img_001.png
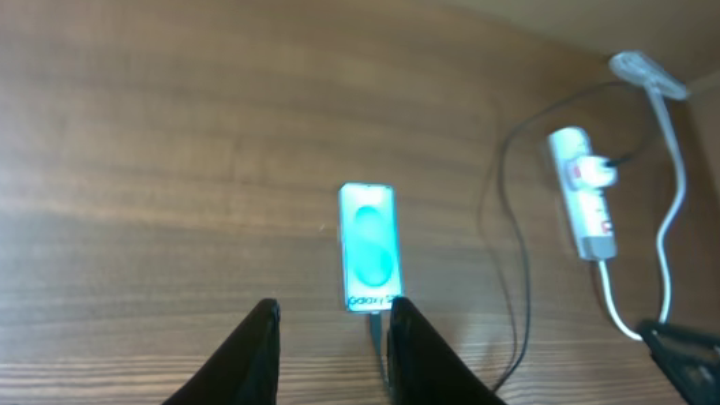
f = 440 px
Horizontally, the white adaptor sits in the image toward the right.
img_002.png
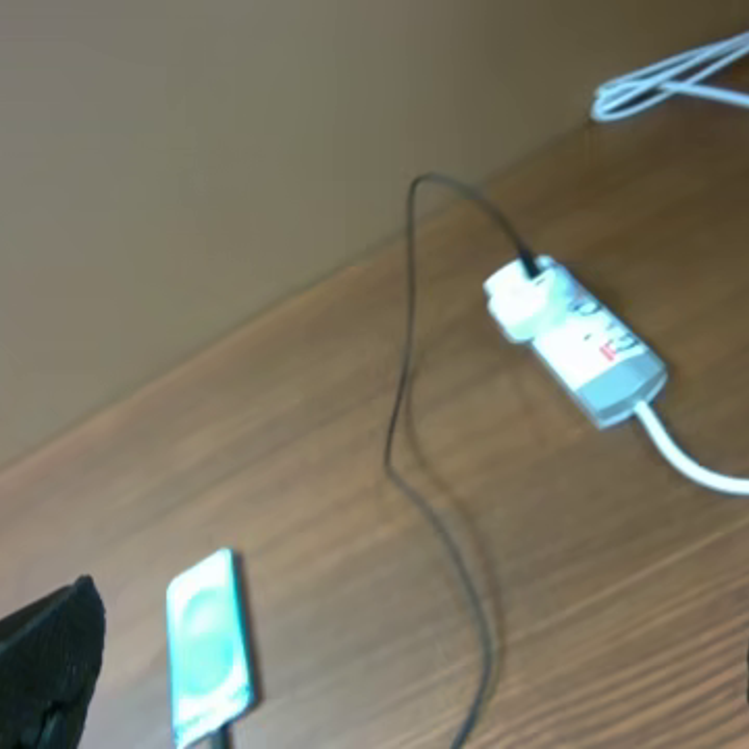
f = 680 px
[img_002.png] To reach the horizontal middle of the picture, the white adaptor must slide left.
